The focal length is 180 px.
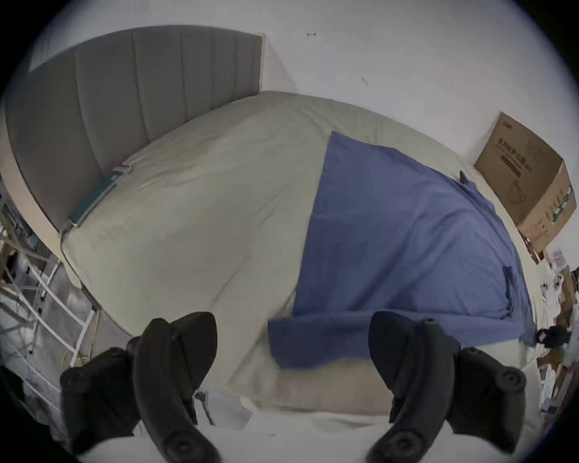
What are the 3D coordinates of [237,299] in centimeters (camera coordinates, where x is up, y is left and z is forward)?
(-6.0, 4.6, 14.9)

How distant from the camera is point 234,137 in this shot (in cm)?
35.9

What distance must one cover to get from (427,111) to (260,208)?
3.838 feet

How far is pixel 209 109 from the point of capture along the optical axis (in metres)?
0.53

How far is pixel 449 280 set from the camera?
0.18 meters

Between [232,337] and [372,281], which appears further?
[372,281]

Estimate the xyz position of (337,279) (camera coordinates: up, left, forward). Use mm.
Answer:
(-48, -48, 173)

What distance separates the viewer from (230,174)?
0.873 ft

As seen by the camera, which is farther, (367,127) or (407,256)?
(367,127)

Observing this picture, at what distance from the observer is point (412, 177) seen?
1.125 ft

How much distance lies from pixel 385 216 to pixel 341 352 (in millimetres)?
198

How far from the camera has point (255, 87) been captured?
752mm

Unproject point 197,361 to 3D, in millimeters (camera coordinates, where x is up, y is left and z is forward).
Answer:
(-62, 44, 64)

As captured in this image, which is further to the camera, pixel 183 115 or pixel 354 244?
pixel 183 115

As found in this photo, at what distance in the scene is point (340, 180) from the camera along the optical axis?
28.4cm

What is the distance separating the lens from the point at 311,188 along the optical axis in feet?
0.85

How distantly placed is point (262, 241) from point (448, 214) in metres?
0.38

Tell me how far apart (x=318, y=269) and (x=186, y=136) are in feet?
1.44

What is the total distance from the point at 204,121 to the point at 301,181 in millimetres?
415

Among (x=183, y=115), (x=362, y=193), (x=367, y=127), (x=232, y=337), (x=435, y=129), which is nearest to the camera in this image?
(x=232, y=337)

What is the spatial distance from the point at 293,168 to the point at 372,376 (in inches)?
11.93

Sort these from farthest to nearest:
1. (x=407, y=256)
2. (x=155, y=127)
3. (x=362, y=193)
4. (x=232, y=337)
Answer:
(x=155, y=127)
(x=362, y=193)
(x=407, y=256)
(x=232, y=337)

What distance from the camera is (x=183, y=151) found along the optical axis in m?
0.31
